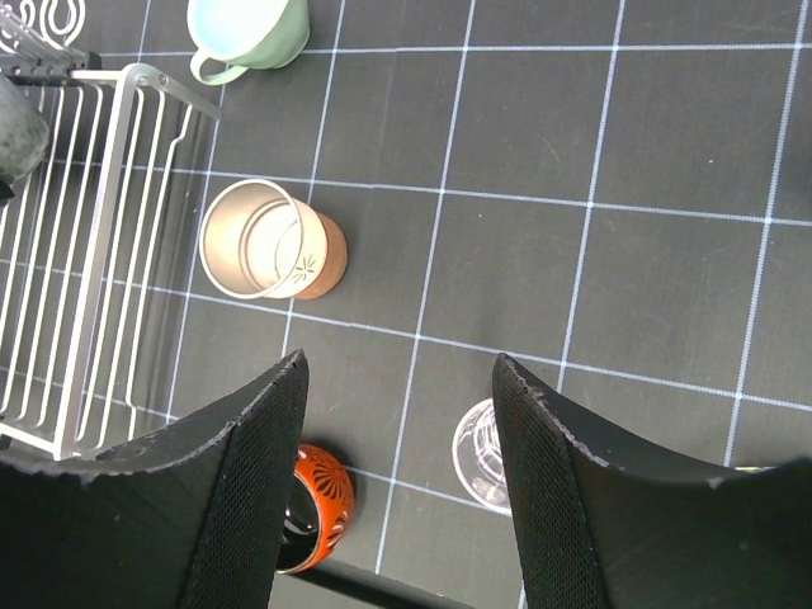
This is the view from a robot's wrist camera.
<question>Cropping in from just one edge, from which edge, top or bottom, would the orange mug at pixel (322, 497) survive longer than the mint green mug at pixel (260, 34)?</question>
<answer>top</answer>
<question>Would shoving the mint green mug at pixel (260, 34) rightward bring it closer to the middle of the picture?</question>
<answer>yes</answer>
